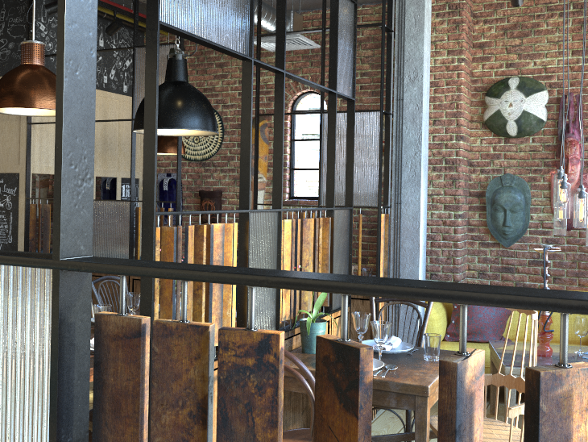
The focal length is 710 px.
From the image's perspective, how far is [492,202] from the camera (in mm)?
6257

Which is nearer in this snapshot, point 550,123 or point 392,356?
point 392,356

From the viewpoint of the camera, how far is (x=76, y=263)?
2.29 feet

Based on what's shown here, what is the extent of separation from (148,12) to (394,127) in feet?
9.70

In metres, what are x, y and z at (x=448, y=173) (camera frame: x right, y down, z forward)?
(1.31, -0.41, 6.13)

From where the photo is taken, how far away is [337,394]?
0.61 m

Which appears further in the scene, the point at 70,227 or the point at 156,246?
the point at 156,246

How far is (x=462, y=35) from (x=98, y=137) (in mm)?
3630

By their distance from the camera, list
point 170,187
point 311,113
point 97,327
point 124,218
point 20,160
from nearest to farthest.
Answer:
point 97,327 < point 311,113 < point 124,218 < point 20,160 < point 170,187

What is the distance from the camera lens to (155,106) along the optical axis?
241 cm

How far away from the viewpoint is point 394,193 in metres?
5.12

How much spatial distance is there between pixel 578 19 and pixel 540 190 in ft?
4.75

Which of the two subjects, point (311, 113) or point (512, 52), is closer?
point (311, 113)

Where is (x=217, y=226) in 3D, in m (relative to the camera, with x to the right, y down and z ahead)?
(-0.31, 0.02, 2.89)

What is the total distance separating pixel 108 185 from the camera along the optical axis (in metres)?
7.26

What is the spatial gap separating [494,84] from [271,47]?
202cm

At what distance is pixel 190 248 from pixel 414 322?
2.77m

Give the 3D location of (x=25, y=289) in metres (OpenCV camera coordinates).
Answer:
(-0.29, 0.07, 0.74)

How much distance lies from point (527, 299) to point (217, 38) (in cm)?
246

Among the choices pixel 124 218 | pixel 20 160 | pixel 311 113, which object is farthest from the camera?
pixel 20 160

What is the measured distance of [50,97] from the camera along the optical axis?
305 centimetres

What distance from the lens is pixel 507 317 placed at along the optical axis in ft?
18.7

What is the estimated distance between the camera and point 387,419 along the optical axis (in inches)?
192
